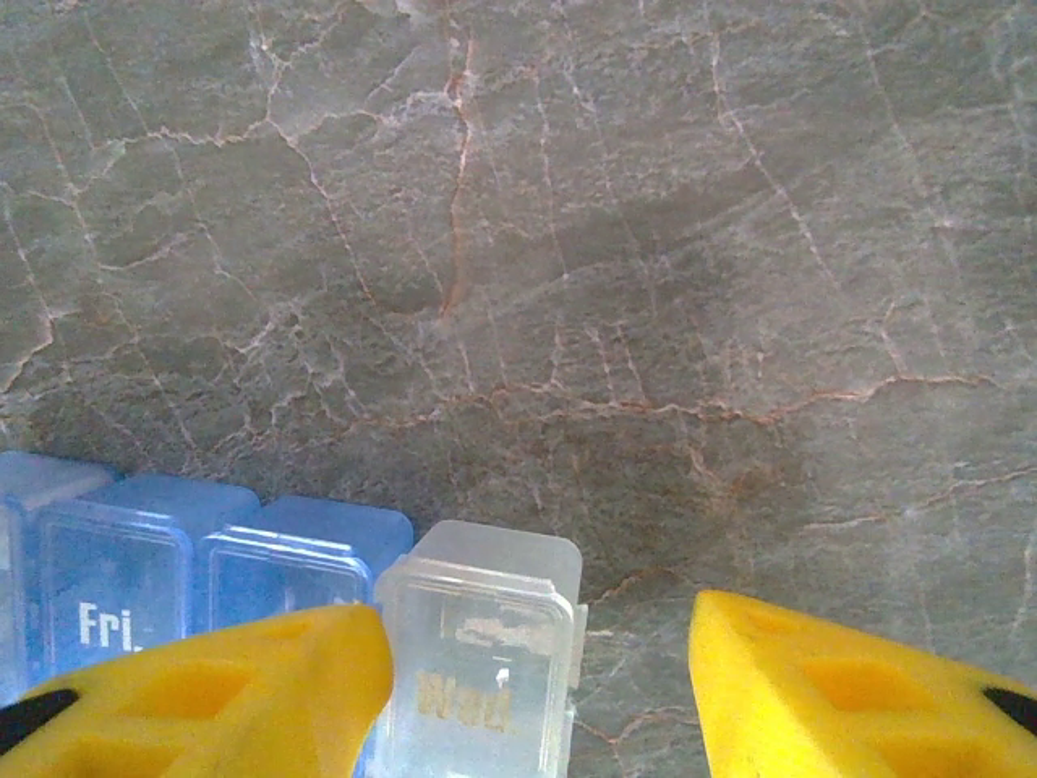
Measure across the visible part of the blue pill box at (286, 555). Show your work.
Real span ≈ 3.1 cm
Opposite edges: (202, 571), (411, 534)
Span in pixels = √((411 - 202)² + (571 - 534)²) = 212 px
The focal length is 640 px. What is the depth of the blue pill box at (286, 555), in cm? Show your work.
Distance = focal length · real span / span in pixels = 640 · 3.1 / 212 = 9.4 cm
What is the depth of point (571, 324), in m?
0.101
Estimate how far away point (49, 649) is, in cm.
10.1
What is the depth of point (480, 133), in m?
0.098
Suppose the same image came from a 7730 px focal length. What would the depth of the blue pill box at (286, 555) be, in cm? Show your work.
Distance = focal length · real span / span in pixels = 7730 · 3.1 / 212 = 113.0 cm
